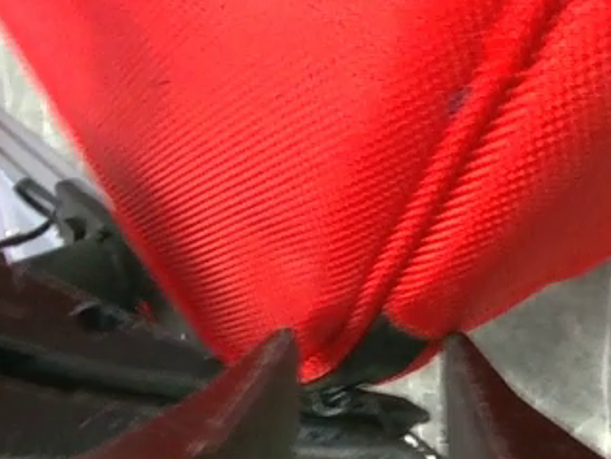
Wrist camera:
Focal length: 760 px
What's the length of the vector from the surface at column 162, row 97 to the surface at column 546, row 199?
About 84 millimetres.
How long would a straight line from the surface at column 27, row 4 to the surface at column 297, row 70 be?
About 107 millimetres.
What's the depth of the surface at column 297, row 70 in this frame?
About 123 millimetres.
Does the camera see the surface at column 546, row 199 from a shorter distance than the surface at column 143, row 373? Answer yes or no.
Yes.
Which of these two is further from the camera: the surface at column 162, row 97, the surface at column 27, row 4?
The surface at column 27, row 4.
